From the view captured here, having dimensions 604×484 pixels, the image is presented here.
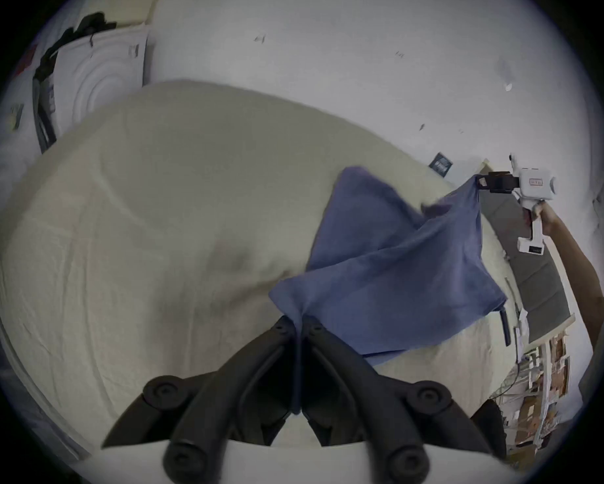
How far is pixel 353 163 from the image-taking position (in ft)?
1.421

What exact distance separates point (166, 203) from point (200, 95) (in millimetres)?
559

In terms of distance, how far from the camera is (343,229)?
0.866 feet

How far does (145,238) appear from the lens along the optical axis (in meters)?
0.162

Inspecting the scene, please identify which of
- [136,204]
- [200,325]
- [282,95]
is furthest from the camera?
[282,95]

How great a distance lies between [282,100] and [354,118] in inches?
15.47

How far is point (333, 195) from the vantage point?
0.996ft

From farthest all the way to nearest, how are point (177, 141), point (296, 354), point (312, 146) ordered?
point (312, 146) → point (177, 141) → point (296, 354)

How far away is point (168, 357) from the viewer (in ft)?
0.381

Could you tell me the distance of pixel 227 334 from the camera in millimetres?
150

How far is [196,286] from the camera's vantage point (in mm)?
162

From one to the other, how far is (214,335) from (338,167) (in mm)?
387

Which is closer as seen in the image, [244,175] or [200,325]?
[200,325]

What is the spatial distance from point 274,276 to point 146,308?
13.9 cm

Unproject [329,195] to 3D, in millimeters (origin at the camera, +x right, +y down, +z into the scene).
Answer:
(47, -80, 312)

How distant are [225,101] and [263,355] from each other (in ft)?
2.240

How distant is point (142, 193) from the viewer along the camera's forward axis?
18.7 cm

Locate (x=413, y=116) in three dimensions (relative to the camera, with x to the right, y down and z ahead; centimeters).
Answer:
(62.2, -69.1, 75.6)

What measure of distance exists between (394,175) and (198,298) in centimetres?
58.9

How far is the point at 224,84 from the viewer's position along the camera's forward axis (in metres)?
0.667

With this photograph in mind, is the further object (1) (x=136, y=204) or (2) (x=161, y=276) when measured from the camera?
(1) (x=136, y=204)

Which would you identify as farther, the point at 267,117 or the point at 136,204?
the point at 267,117

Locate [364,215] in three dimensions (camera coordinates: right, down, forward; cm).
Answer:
(10.3, -4.4, 29.3)
